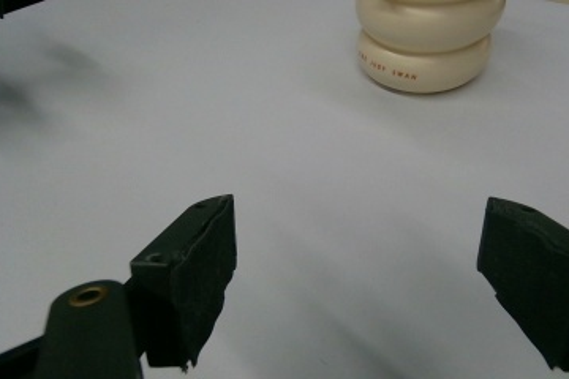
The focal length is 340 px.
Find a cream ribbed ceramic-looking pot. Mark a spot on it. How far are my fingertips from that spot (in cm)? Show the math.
Where the fingertips would meet: at (350, 209), depth ≈ 11.2 cm
Cream ribbed ceramic-looking pot: at (425, 40), depth ≈ 21.8 cm
Forward = object depth - fingertip depth = 21.8 - 11.2 = 10.6 cm
Right of the fingertips ≈ 5.6 cm
Down from the fingertips ≈ -10.2 cm
Total distance = √(forward² + right² + down²) = √(10.6² + 5.6² + (-10.2)²) = 15.7 cm
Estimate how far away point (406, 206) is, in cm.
19.3
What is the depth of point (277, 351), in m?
0.150
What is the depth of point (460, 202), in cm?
19.1
